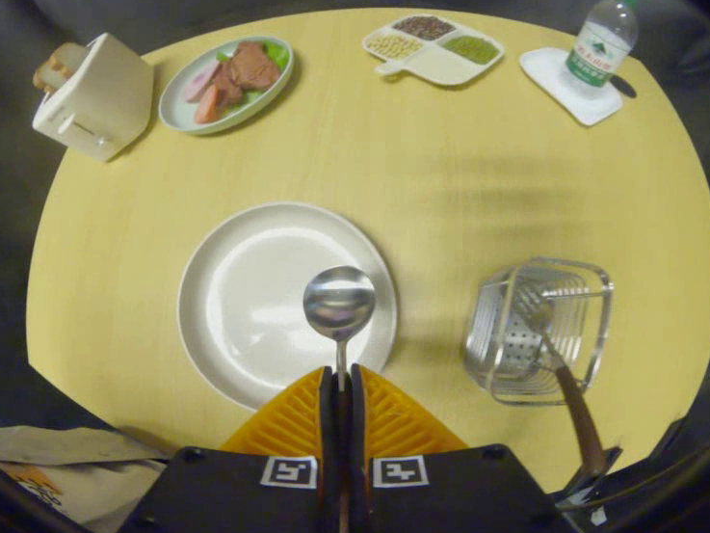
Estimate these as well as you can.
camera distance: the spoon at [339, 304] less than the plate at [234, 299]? yes
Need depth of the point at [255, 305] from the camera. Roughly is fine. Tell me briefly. Somewhere near 29 centimetres.
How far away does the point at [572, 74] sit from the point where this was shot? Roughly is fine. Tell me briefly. About 25 centimetres from the camera.
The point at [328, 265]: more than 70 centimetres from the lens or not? no
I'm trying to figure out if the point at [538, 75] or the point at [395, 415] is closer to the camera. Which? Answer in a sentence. The nearer one is the point at [395, 415].
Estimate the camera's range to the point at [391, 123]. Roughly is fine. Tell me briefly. About 31 centimetres from the camera.
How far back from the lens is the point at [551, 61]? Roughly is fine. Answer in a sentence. The depth is 28 centimetres.
